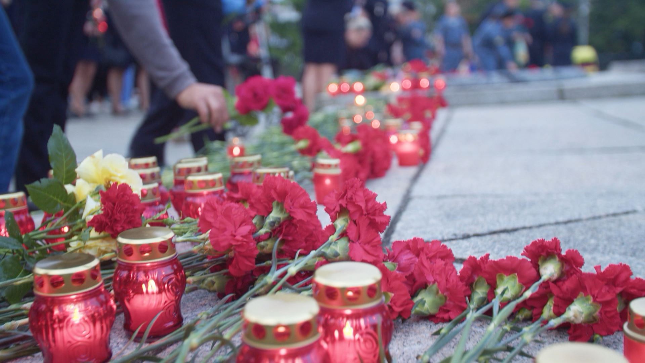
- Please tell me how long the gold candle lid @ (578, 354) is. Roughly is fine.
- 0.07 m or so.
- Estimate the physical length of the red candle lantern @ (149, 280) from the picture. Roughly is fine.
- 0.11 m.
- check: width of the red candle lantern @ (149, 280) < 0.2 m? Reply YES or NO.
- YES
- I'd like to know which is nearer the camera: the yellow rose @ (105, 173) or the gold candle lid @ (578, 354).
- the gold candle lid
